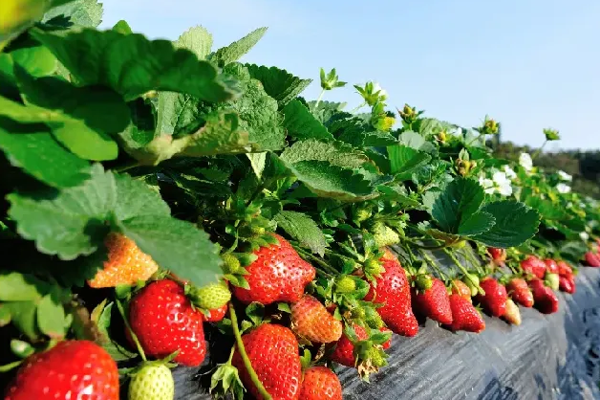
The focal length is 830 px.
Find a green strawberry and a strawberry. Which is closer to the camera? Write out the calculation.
Green strawberry: pixel (152, 384), depth ≈ 29.2 cm
Strawberry: pixel (67, 374), depth ≈ 26.0 cm
Comparison: 26.0 < 29.2
Closer to the camera: strawberry
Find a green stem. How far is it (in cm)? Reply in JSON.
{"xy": [131, 330], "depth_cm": 30.7}
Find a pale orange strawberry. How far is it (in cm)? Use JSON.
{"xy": [123, 264], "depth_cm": 30.2}
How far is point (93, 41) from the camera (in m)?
0.25
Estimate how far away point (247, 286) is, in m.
0.35
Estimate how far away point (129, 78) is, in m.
0.26
